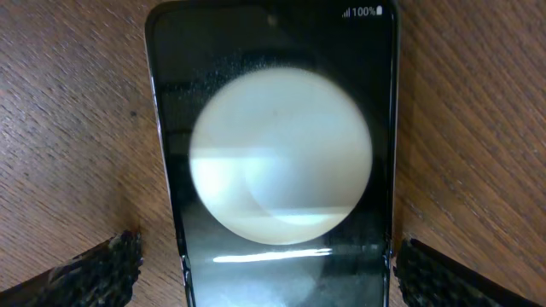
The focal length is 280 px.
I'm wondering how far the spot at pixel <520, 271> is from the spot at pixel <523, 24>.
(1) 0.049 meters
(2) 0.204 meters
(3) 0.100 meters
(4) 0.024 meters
3
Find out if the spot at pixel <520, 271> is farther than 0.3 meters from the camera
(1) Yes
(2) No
2
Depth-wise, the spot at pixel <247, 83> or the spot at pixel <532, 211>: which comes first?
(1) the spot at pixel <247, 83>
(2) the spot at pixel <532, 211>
1
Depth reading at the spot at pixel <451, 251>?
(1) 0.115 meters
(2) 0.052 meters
1
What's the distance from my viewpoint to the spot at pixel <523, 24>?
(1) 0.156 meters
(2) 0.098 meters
2
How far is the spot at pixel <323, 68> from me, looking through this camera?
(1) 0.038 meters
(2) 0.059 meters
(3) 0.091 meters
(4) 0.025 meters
3
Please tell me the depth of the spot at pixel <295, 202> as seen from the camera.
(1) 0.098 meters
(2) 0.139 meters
1
